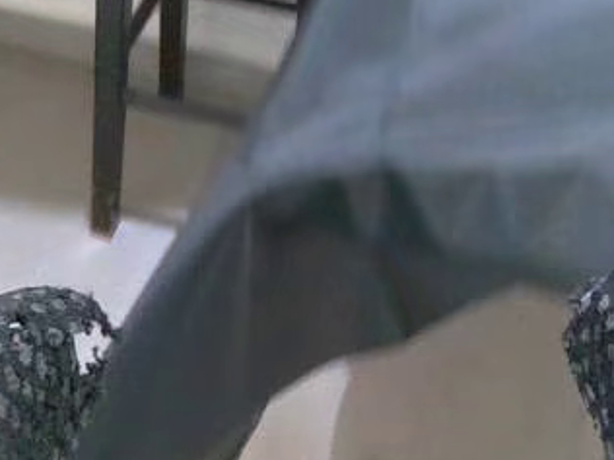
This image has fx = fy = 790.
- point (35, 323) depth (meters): 0.08
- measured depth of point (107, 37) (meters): 0.81
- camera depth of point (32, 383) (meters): 0.08
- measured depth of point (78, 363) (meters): 0.09
